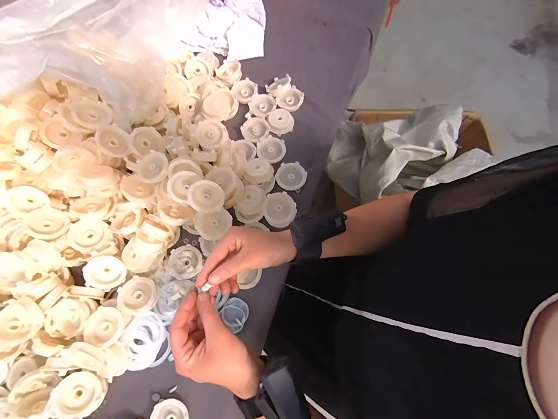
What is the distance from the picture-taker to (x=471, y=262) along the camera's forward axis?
0.337m

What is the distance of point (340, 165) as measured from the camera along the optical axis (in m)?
0.681

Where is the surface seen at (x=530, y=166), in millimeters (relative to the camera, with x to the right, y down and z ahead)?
(243, -42, 252)

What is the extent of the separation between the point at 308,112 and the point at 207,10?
1.127 feet

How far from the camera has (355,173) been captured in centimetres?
66.0

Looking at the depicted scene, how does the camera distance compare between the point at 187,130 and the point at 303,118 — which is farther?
the point at 303,118

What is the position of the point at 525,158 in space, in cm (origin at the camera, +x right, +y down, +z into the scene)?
(24.8, -5.1, 26.2)

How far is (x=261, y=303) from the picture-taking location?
1.308 ft

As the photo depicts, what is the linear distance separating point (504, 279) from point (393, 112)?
75.1 cm

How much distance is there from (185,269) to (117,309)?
107 mm

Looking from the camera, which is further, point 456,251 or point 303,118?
point 303,118

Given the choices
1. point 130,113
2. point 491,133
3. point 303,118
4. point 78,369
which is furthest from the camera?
point 491,133

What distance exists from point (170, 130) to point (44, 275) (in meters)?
0.295

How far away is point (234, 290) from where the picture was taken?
1.120 ft

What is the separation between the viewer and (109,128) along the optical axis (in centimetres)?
43.1

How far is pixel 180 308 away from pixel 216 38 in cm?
57.9

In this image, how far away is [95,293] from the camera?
398 millimetres

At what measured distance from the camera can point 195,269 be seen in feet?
1.426

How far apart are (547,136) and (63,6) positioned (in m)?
2.028

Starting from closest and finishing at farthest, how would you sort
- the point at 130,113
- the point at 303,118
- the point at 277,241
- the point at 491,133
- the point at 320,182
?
1. the point at 277,241
2. the point at 130,113
3. the point at 303,118
4. the point at 320,182
5. the point at 491,133

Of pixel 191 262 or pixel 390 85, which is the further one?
pixel 390 85

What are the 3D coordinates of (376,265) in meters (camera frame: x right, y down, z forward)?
(0.141, 0.082, 0.379)

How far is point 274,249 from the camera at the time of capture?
327mm
